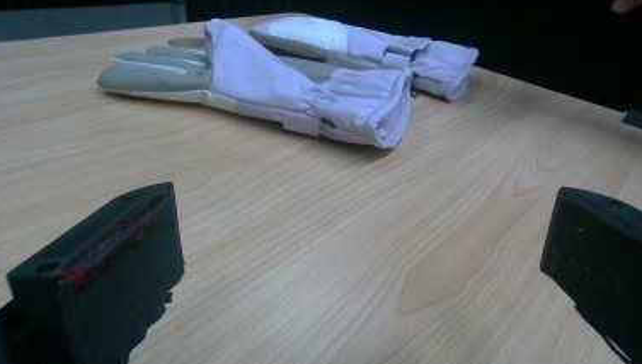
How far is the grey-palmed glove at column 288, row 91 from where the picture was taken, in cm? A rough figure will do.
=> 26cm
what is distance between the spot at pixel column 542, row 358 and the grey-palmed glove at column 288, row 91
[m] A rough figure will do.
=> 0.21m
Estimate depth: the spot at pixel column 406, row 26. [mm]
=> 580mm
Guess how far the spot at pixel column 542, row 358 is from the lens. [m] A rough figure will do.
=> 0.14m
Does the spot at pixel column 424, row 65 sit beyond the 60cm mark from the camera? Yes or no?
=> No
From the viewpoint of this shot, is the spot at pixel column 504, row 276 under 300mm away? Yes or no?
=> Yes
